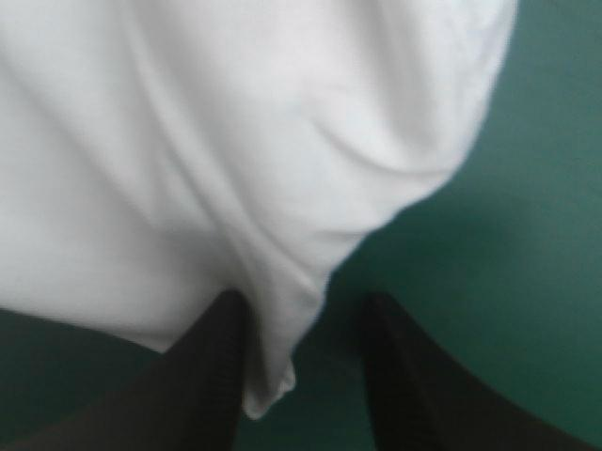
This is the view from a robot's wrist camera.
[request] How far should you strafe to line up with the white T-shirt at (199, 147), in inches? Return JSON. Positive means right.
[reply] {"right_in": -0.8}
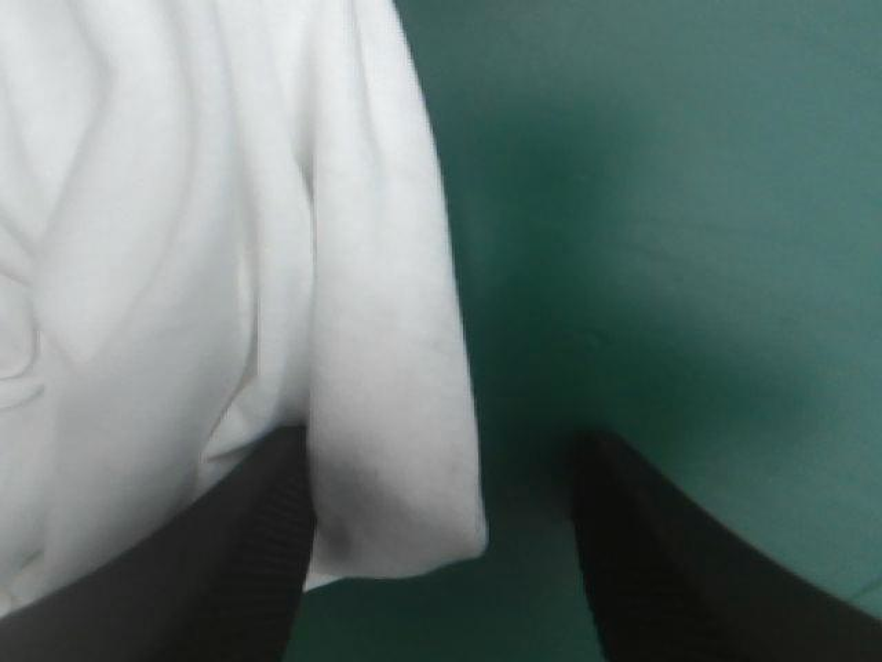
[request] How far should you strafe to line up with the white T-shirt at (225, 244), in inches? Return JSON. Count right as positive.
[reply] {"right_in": -1.3}
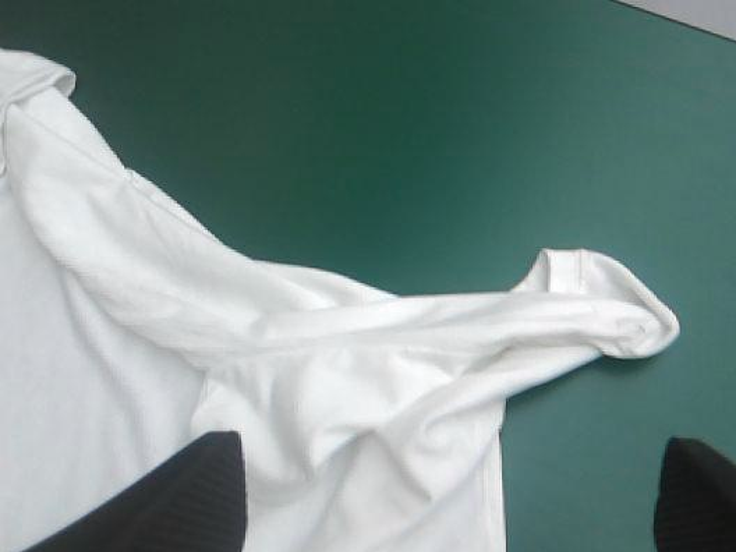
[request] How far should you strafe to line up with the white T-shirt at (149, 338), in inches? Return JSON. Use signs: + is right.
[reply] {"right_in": -7.1}
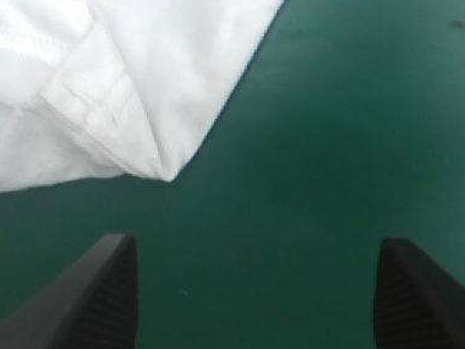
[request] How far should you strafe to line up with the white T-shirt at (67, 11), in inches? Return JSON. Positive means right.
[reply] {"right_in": -2.2}
